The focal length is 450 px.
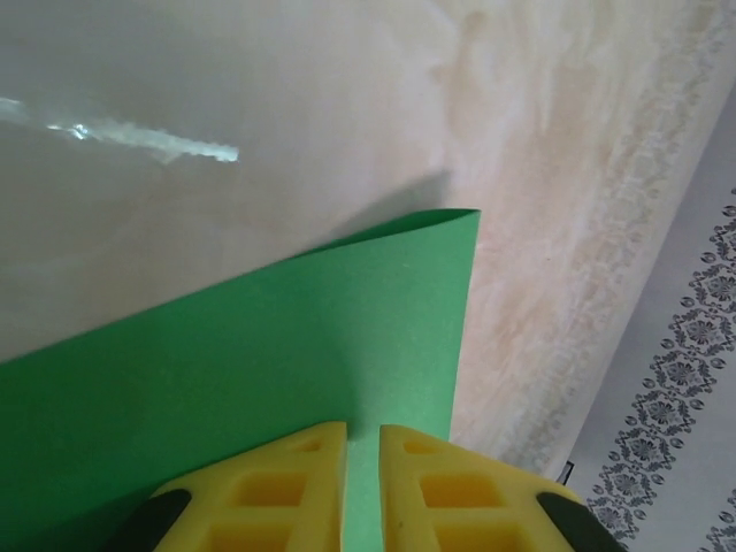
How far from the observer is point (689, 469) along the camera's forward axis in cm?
58.6

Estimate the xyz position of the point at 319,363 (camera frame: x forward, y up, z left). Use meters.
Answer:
(0.078, -0.014, 0.007)

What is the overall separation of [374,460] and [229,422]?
0.04 meters

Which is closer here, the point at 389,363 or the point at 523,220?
the point at 389,363

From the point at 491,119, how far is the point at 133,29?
8.0cm

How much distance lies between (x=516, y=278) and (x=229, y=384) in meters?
0.12

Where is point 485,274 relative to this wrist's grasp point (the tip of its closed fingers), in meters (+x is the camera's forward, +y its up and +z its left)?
(0.041, 0.036, -0.036)

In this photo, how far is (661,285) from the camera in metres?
0.58

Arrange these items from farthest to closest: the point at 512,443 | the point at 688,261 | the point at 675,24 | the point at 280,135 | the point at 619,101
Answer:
the point at 688,261 > the point at 512,443 > the point at 675,24 > the point at 619,101 > the point at 280,135

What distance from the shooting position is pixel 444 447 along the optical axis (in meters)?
0.08

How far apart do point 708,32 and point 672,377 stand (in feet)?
1.55

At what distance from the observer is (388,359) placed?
0.09 meters

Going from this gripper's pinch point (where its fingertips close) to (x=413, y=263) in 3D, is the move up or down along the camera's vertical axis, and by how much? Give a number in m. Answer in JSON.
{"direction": "up", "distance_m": 0.037}

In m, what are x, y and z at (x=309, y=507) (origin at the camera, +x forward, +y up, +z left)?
(0.060, -0.030, 0.007)

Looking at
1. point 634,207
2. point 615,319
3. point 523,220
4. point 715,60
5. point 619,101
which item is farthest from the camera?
point 615,319

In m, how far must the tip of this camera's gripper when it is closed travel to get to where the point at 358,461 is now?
0.006

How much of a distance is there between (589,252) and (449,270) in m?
0.17

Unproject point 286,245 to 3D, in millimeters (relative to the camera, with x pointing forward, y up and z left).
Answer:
(69, 5, 11)

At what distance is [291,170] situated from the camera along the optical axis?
64 mm

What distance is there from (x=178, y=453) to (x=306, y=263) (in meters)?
0.03

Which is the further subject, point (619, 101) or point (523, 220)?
point (619, 101)

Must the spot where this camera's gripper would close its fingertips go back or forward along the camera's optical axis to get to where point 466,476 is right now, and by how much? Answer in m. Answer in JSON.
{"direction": "back", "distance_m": 0.023}

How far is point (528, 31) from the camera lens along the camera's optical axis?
0.330 ft

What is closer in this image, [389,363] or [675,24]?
[389,363]

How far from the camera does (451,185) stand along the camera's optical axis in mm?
100

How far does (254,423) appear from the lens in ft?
0.24

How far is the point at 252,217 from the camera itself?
0.06 meters
